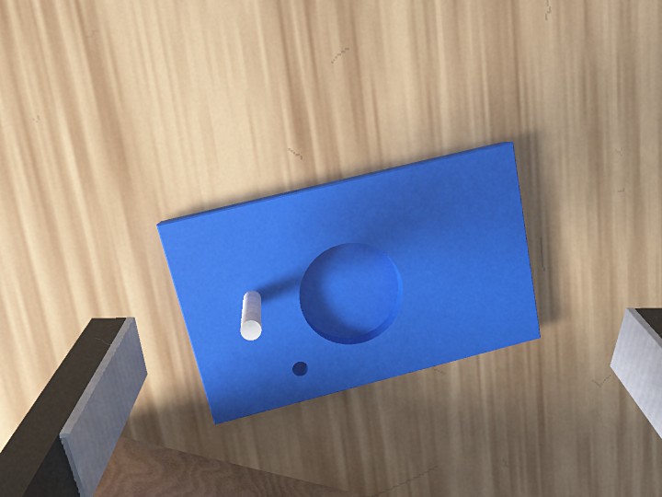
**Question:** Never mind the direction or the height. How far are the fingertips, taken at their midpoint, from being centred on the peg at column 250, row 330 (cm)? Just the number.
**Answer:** 3.0

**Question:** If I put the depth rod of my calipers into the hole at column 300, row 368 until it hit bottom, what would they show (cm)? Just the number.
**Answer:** 0.4

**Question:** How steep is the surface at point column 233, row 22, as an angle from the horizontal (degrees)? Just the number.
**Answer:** 0

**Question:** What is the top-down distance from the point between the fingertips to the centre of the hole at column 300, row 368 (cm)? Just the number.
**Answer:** 3.1

